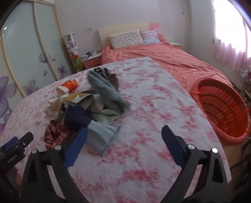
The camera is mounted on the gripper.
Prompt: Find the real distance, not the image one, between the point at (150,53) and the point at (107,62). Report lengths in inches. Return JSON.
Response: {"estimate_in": 27.1}

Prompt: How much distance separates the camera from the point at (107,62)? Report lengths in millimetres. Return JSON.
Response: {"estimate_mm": 1279}

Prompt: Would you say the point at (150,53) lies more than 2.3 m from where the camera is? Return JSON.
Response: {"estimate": false}

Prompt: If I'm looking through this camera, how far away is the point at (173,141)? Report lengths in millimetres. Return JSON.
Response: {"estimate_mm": 80}

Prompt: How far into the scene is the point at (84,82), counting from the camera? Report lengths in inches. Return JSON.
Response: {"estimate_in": 14.0}

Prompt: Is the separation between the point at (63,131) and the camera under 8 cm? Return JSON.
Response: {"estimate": false}

